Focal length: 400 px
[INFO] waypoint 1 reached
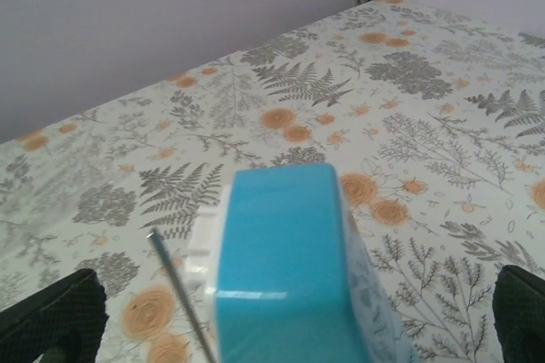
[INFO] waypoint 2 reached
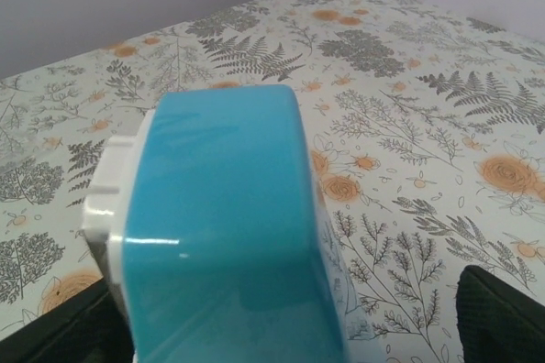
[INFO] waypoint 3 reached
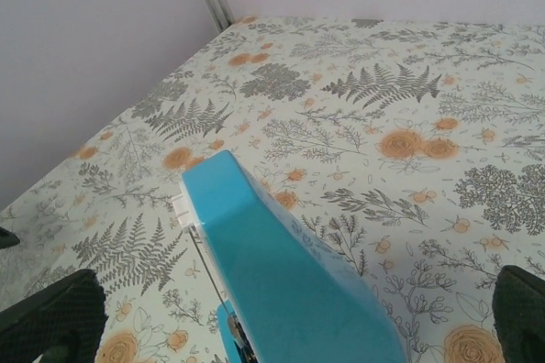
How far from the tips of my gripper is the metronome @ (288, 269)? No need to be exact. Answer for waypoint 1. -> approx. 3 cm
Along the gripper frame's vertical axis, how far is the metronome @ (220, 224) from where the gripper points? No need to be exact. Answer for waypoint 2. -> 4 cm up
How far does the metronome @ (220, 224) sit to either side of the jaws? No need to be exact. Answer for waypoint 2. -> 1 cm left
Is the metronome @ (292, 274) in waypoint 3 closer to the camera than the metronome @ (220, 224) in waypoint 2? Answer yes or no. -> no
